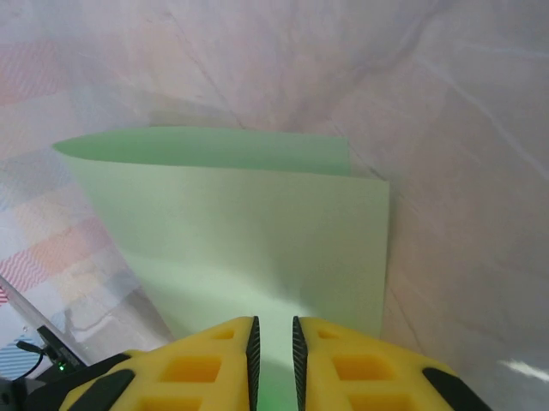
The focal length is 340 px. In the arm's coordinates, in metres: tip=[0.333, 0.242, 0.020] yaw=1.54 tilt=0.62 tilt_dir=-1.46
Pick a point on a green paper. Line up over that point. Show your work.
Green paper: at (233, 223)
Going straight down, the gripper lands at: (293, 312)
Gap right in the image: about -0.018 m
Gap up in the image: about 0.027 m
Image right, in the arm's axes = (cos(yaw), sin(yaw)) = (cos(1.54), sin(1.54)) = (0.031, 1.000)
Image up, in the arm's axes = (-sin(yaw), cos(yaw)) = (-1.000, 0.031)
Move = gap right * image right + gap up * image up = -0.018 * (0.031, 1.000) + 0.027 * (-1.000, 0.031) = (-0.028, -0.017) m
Target = tip + move = (0.333, 0.242) + (-0.028, -0.017) = (0.305, 0.225) m
Distance to move = sqrt((-0.028)^2 + (-0.017)^2) = 0.033 m
Already lined up (within 0.02 m)? 0.033 >= 0.02, so no
